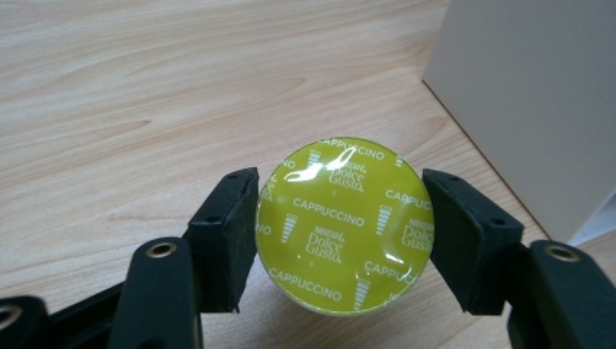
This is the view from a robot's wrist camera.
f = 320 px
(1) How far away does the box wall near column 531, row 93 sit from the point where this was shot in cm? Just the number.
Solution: 13.5
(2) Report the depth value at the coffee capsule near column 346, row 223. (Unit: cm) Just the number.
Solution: 8.7
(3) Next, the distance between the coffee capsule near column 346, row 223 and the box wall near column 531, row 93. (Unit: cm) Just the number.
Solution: 11.0
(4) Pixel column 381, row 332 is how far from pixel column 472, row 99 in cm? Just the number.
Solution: 12.7
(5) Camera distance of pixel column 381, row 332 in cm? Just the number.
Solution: 12.5
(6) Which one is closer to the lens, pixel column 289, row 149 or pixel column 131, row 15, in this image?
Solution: pixel column 289, row 149
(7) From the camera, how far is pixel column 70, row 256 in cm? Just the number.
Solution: 13.9
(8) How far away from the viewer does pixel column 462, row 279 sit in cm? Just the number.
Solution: 7.6
